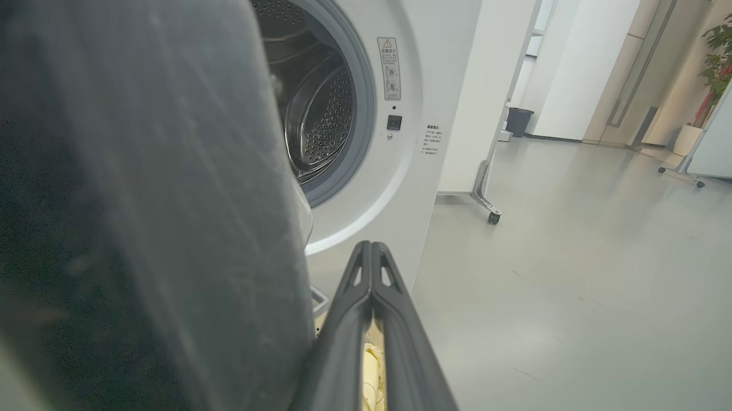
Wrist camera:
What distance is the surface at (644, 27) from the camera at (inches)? 106.3 in
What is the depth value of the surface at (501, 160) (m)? 2.220 m
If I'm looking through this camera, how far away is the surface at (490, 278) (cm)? 88.6 cm
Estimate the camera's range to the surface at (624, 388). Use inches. 23.2 in
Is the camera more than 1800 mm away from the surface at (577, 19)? yes
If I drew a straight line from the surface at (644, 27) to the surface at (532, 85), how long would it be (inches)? 47.6 in
